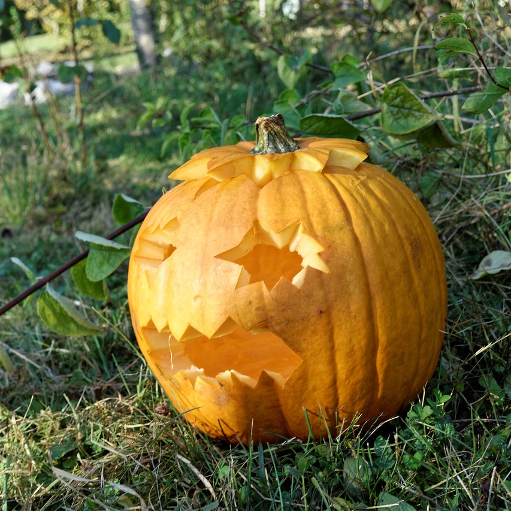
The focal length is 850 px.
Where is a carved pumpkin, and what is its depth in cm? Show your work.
Location: (287, 289)
Edges: (130, 270), (443, 309)
Apparent size = √((443 - 130)² + (309 - 270)²) = 315 px
True size ≈ 29.0 cm
Distance = focal length · true size / apparent size = 850 · 29.0 / 315 = 78.3 cm
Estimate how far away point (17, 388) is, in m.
1.008
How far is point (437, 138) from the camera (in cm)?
95.7
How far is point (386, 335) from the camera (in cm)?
75.9
